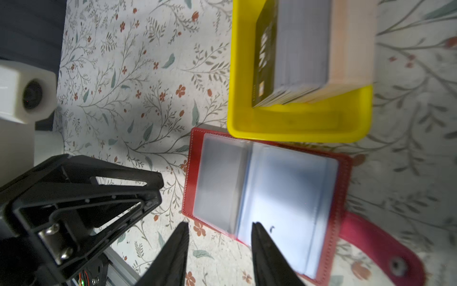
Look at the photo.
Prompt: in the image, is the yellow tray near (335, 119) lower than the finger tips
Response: No.

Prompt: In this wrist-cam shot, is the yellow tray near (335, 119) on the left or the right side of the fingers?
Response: Right.

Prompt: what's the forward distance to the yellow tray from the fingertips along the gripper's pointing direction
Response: Looks like 6.3 centimeters.

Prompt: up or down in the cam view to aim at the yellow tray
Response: Go up to aim at the yellow tray.

